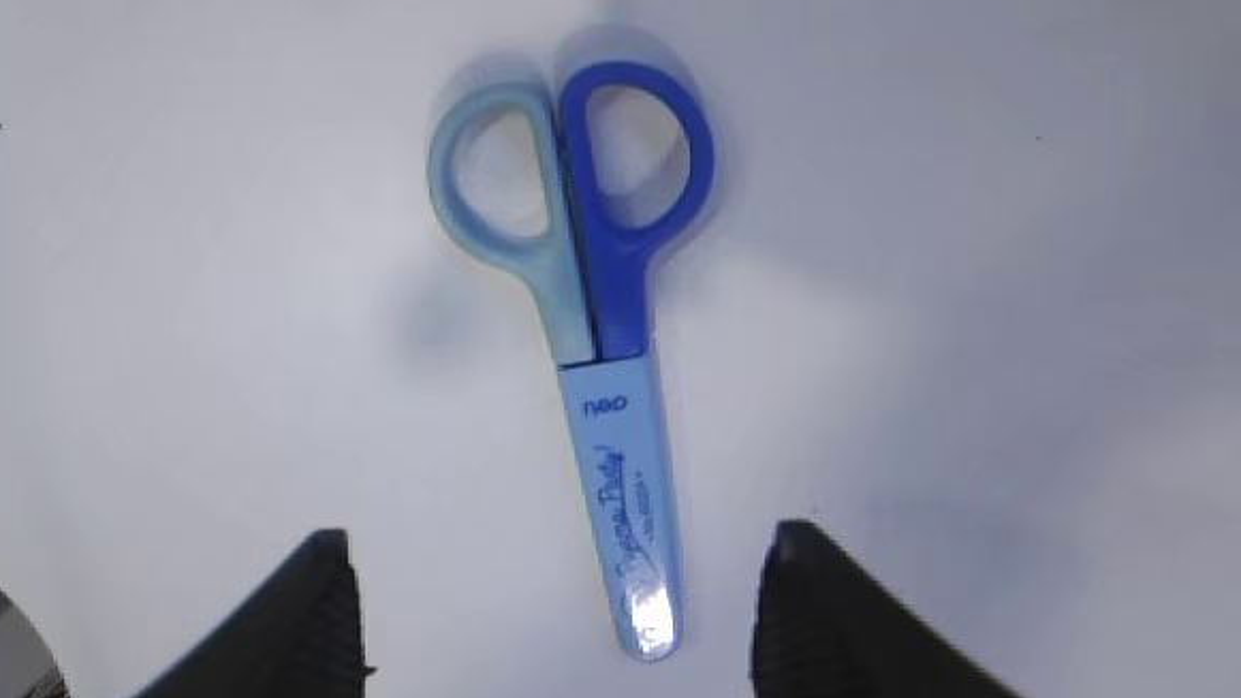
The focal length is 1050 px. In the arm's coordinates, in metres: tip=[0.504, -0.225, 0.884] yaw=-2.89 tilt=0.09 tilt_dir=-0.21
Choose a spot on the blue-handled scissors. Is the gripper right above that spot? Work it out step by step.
Blue-handled scissors: at (599, 321)
Spot straight below the gripper: (579, 300)
Error right in the picture ~ 0.004 m
Error up in the picture ~ -0.004 m
Picture right, in the arm's axes = (cos(yaw), sin(yaw)) = (cos(-2.89), sin(-2.89)) = (-0.969, -0.249)
Picture up, in the arm's axes = (-sin(yaw), cos(yaw)) = (0.249, -0.969)
Move = error right * picture right + error up * picture up = 0.004 * (-0.969, -0.249) + (-0.004) * (0.249, -0.969) = (-0.005, 0.003) m
New position = tip + move = (0.504, -0.225) + (-0.005, 0.003) = (0.499, -0.222) m
Length of the move = sqrt((-0.005)**2 + 0.003**2) = 0.006 m
Lined up (within 0.02 m)? 0.006 < 0.02, so yes
